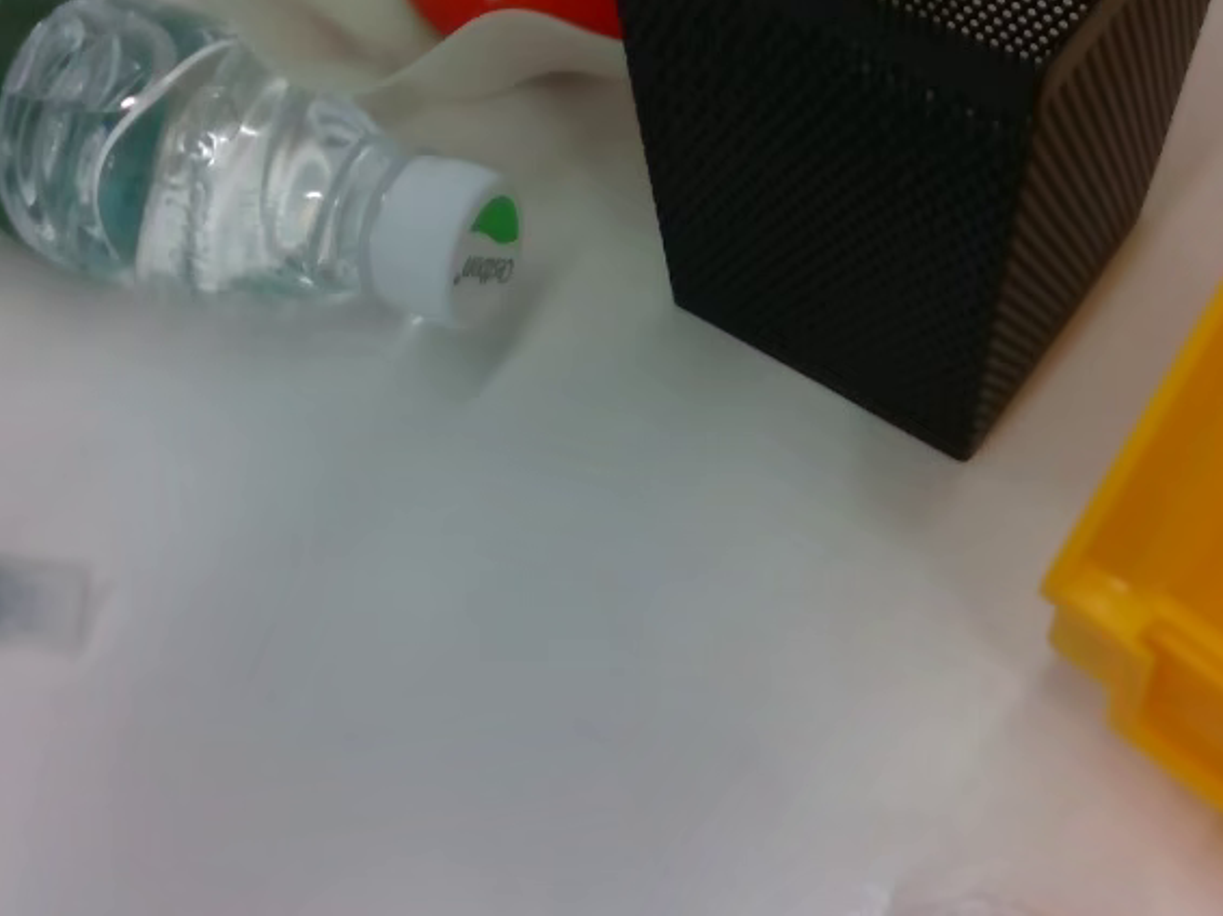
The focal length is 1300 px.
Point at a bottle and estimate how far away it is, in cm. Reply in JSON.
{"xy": [111, 128], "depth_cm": 26.1}
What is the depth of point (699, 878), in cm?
22.7
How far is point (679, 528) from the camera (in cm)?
25.9
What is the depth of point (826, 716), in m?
0.237
